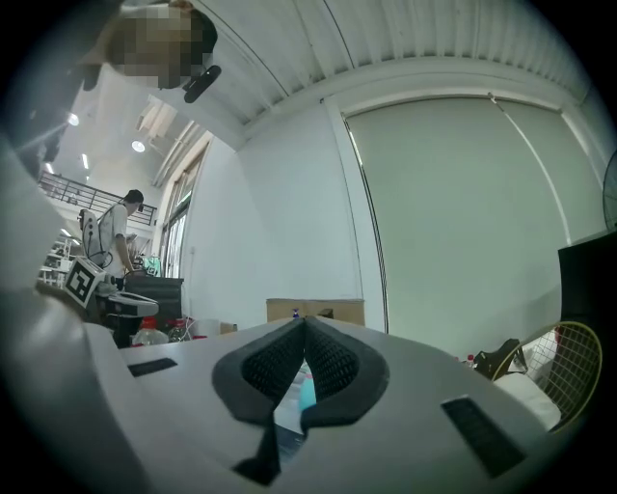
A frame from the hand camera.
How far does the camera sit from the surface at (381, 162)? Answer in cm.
about 92 centimetres
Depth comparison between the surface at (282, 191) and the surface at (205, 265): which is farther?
the surface at (205, 265)
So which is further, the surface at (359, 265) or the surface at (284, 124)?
the surface at (284, 124)
